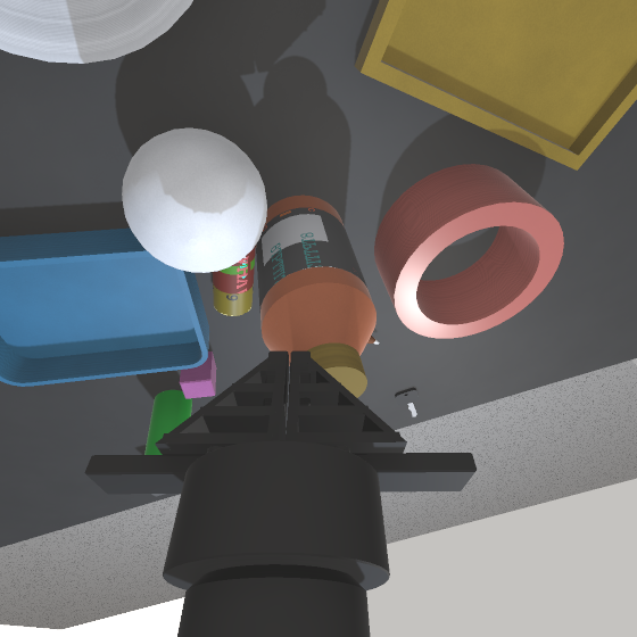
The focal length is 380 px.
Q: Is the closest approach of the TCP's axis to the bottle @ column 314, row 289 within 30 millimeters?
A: yes
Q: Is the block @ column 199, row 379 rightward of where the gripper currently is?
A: no
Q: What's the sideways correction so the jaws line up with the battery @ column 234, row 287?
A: left: 0.04 meters
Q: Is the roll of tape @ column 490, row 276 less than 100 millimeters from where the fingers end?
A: no
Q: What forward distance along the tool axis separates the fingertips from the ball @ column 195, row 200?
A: roughly 0.05 meters
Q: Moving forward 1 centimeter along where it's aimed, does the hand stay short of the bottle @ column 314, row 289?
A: yes
